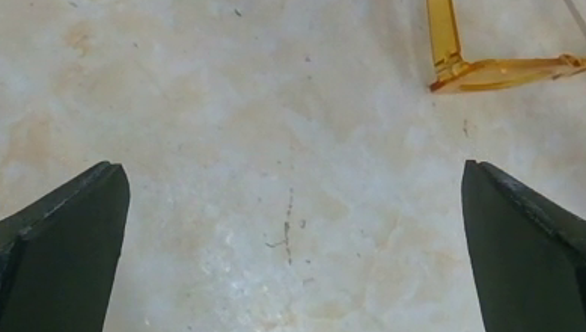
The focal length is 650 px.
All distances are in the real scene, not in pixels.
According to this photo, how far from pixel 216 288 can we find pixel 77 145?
0.260 ft

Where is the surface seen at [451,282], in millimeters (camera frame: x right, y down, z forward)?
(74, 54, 312)

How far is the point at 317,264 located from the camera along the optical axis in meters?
0.29

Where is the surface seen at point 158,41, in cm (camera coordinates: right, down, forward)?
(-5.9, -5.5, 28.1)

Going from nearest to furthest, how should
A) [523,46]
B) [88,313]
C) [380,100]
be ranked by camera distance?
[88,313], [380,100], [523,46]

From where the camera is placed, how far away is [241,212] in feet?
0.92

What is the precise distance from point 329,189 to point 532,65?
0.391 feet

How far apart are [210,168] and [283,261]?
1.98 inches

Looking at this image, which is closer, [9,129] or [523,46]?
[9,129]

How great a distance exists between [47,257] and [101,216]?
2.8 cm

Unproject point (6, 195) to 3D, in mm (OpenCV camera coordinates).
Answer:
(-106, 11, 243)

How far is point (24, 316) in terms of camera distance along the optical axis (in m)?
0.10

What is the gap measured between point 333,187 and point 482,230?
0.545 feet

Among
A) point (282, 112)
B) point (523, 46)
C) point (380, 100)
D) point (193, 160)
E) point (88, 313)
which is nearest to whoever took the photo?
point (88, 313)

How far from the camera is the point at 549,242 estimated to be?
10.1 centimetres

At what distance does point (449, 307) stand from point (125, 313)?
0.483 feet

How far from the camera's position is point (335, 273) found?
290 mm

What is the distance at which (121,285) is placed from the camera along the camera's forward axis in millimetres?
253

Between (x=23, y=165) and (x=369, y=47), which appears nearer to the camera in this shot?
(x=23, y=165)

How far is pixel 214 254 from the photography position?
0.886ft

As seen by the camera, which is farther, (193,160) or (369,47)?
(369,47)

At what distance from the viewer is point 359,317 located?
0.950 feet

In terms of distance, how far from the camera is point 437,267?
311 mm
